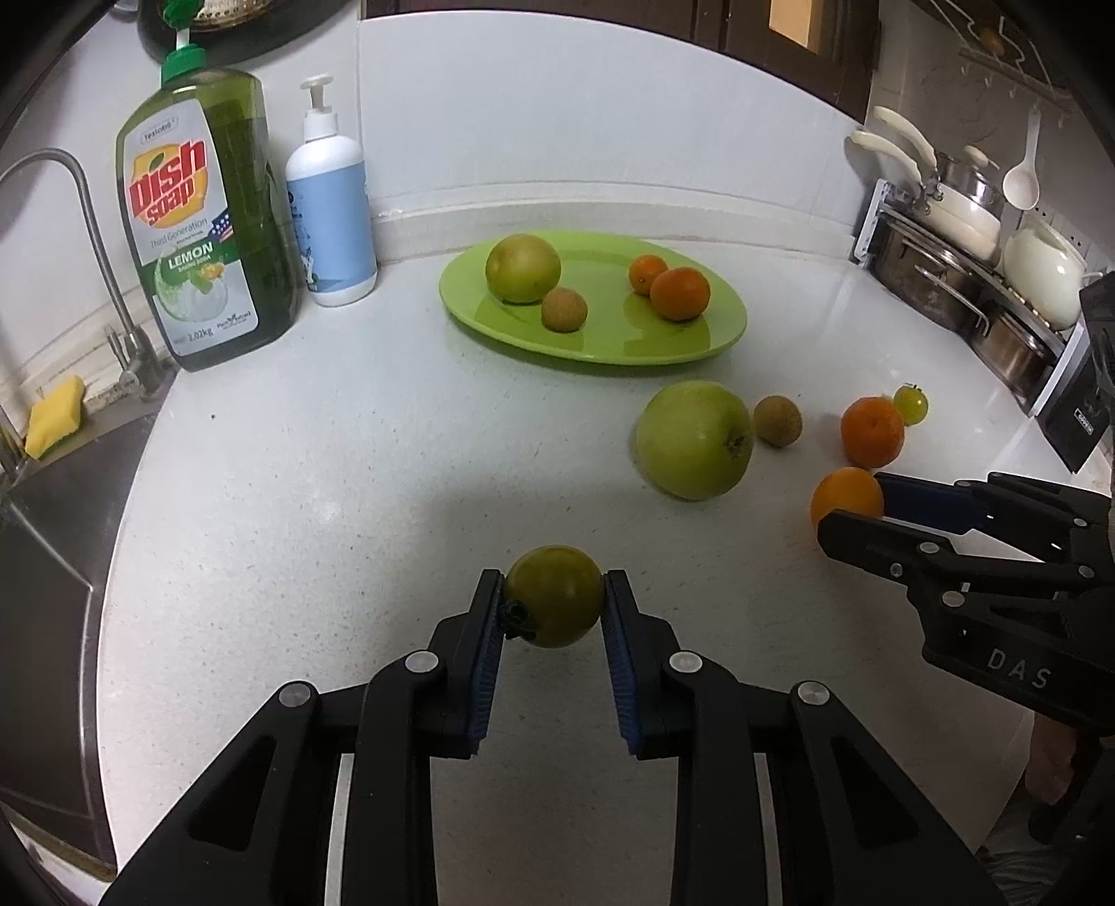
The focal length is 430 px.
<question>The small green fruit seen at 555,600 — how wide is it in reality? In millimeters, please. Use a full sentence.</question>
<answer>To fit around the small green fruit seen at 555,600, the fingers should spread 26 millimeters.</answer>
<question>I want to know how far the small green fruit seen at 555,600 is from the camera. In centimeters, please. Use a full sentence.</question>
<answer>The estimated depth of the small green fruit seen at 555,600 from the camera is 10.4 centimeters.</answer>
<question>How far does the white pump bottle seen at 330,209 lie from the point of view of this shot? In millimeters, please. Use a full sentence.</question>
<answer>Measured from the camera, the white pump bottle seen at 330,209 is 228 millimeters away.</answer>
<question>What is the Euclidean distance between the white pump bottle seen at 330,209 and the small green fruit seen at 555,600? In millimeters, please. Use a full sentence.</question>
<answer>In the real scene, the white pump bottle seen at 330,209 and the small green fruit seen at 555,600 are separated by 293 millimeters, point to point.</answer>
